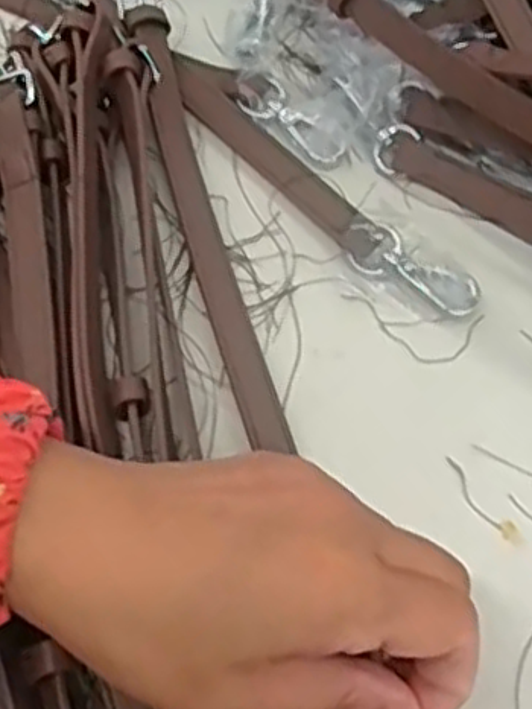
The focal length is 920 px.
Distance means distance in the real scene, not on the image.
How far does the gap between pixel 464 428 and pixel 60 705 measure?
6.64 inches

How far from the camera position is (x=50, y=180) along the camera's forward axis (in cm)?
37.6

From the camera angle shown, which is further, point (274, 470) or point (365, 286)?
point (365, 286)

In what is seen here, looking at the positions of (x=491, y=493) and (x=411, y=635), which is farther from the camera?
(x=491, y=493)

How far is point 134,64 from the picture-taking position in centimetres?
38.1

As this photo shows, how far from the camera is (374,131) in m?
0.396

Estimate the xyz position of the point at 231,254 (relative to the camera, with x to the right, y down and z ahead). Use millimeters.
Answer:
(-14, -42, 382)

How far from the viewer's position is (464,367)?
14.28 inches

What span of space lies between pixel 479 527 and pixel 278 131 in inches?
7.38

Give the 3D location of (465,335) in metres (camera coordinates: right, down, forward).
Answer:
(0.080, -0.008, 0.368)

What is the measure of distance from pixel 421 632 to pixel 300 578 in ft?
0.124

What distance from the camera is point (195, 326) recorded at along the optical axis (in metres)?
0.367

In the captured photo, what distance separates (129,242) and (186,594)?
0.549 feet

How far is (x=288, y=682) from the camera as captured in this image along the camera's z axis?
0.892ft

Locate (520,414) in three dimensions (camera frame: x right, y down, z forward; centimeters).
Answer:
(9.7, 2.2, 35.5)

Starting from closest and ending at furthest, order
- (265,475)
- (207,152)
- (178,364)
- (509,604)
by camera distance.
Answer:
(265,475), (509,604), (178,364), (207,152)

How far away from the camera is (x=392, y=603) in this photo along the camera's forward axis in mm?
258

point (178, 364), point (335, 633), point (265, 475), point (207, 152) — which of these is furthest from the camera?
point (207, 152)

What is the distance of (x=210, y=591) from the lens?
10.07 inches

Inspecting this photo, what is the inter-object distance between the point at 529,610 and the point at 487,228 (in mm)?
154

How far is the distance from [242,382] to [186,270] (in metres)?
0.055

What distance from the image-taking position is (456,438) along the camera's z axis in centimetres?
35.0
